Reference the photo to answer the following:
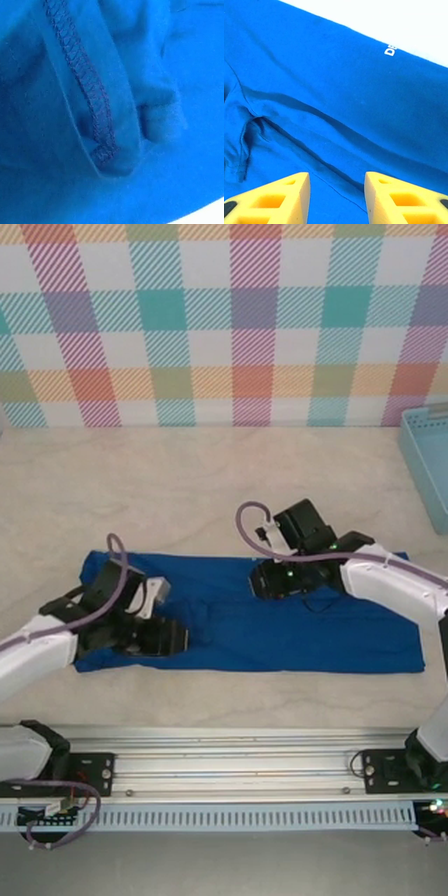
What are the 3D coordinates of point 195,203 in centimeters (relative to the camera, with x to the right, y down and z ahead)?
(4.8, 5.3, 16.5)

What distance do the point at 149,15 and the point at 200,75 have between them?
55 millimetres

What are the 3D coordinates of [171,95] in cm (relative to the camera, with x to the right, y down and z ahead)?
(2.6, -0.7, 13.2)

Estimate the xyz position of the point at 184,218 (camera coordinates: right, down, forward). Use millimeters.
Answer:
(42, 62, 168)

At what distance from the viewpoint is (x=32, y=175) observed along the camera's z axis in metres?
0.12

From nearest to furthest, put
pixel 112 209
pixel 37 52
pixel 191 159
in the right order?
pixel 37 52
pixel 112 209
pixel 191 159

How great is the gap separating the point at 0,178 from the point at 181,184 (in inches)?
3.65

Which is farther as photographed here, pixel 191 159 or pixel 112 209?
pixel 191 159

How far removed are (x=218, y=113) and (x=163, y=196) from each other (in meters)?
0.06

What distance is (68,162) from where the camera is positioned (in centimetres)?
12.4

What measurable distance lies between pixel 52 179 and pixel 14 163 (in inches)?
0.66

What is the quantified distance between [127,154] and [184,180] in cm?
4.6

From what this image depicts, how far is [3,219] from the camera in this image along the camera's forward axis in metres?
0.11

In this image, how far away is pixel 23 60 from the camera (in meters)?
0.11

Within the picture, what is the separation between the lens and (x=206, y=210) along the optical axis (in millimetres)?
176

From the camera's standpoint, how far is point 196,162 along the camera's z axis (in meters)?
0.16

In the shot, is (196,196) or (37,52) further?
(196,196)

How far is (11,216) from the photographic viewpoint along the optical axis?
116 millimetres

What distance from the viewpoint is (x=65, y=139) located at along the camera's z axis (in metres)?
0.12

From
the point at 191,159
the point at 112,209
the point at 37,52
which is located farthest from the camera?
the point at 191,159

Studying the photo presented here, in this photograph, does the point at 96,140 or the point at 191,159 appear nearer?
the point at 96,140

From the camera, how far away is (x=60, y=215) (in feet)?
0.41

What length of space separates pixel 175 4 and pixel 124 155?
0.08 m
